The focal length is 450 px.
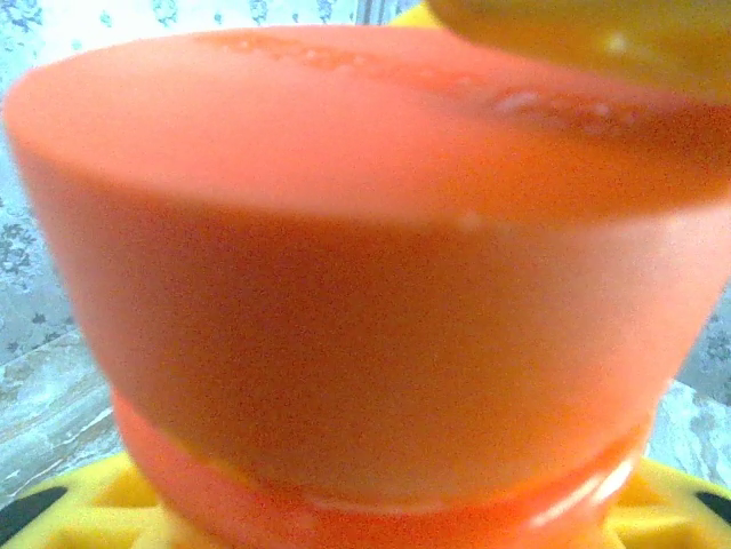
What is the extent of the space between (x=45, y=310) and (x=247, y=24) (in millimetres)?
364

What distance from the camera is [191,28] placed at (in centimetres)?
43.5

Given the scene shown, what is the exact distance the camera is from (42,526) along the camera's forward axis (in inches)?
2.13

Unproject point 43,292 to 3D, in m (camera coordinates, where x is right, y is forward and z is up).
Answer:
(-0.316, 0.429, -0.016)

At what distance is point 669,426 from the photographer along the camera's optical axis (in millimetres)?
486

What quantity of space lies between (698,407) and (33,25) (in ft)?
2.439

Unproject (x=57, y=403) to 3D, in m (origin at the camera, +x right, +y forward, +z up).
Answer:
(-0.273, 0.387, -0.111)

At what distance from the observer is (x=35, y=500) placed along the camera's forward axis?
0.059 metres

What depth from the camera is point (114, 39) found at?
0.383 meters

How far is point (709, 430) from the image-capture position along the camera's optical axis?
490mm

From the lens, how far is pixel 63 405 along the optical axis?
1.264ft

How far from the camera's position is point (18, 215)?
1.248ft

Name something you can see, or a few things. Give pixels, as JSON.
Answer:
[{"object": "orange pill bottle", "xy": [366, 286]}]

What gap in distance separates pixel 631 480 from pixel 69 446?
42.1cm

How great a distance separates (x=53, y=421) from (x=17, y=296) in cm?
12.5
